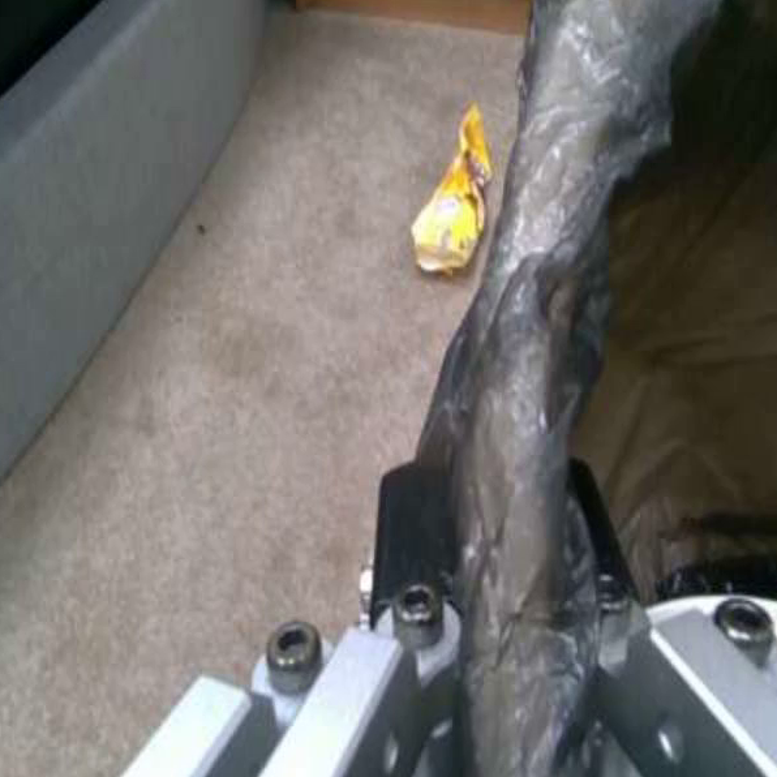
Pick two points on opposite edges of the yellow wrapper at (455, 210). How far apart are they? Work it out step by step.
Actual span ≈ 15.9 cm
Edge pixels: (427, 271), (487, 145)
Span in pixels = √((487 - 427)² + (271 - 145)²) = 140 px
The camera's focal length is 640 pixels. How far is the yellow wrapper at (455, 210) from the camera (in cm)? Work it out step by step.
Distance from the camera = focal length · actual span / span in pixels = 640 · 15.9 / 140 = 72.7 cm
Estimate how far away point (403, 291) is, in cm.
68.2
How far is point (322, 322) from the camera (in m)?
0.660
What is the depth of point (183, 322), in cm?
65.6
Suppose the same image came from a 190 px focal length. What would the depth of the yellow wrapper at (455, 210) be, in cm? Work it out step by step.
Distance from the camera = focal length · actual span / span in pixels = 190 · 15.9 / 140 = 21.6 cm
